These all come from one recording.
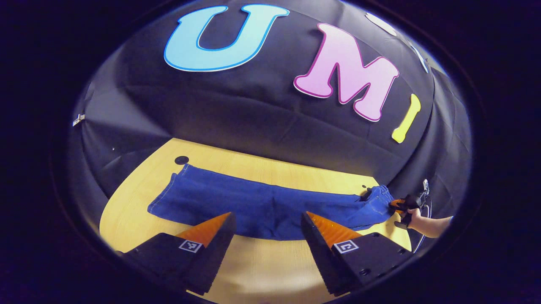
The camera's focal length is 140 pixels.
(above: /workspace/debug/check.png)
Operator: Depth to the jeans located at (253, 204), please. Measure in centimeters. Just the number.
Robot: 34.8
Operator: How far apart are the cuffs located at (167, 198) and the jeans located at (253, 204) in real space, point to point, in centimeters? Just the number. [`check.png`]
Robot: 24.7
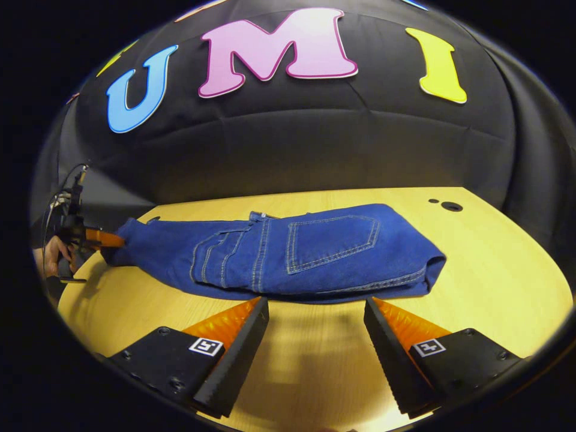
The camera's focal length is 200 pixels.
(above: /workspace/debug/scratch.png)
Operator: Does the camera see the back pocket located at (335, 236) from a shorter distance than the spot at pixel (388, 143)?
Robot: Yes
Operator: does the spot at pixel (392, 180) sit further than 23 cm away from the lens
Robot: Yes
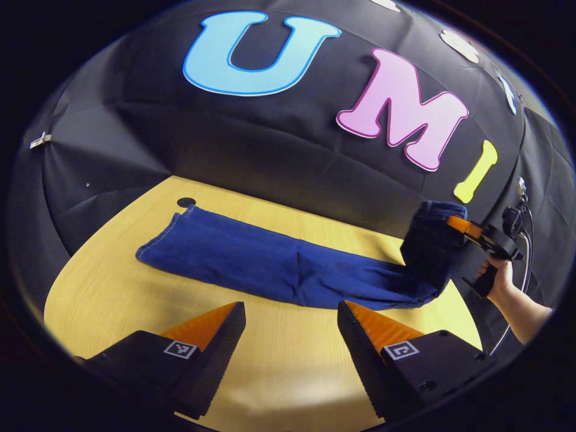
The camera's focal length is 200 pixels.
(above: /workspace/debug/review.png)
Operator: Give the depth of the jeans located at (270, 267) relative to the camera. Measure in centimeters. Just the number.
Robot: 39.0
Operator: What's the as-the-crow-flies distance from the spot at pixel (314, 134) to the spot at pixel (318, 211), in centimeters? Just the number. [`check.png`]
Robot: 28.4
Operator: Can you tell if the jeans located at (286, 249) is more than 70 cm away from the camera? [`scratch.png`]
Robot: No
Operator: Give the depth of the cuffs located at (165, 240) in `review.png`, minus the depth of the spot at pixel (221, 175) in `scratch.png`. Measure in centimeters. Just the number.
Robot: -14.2
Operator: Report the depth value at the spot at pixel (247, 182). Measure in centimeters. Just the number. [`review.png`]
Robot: 54.1
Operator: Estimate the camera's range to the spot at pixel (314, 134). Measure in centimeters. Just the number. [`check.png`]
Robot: 41.5
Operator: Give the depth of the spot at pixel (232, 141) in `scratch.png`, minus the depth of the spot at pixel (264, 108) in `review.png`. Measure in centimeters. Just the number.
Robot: 6.6
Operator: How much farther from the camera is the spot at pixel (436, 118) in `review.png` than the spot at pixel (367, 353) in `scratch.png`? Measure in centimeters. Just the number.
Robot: 18.4
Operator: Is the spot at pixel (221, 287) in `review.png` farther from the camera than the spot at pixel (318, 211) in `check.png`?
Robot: No
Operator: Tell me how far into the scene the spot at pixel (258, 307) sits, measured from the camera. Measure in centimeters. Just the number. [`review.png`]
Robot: 30.1
